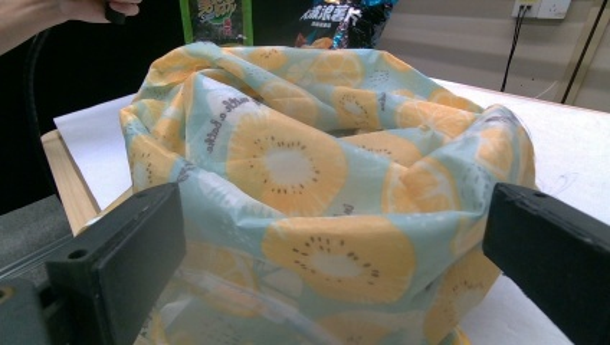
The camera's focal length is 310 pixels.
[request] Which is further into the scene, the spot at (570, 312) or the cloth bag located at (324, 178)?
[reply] cloth bag located at (324, 178)
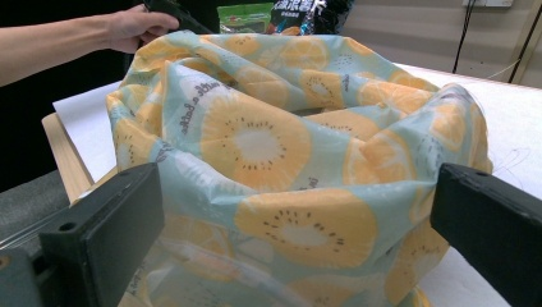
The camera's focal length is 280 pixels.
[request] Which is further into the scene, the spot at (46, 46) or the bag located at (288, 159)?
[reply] spot at (46, 46)
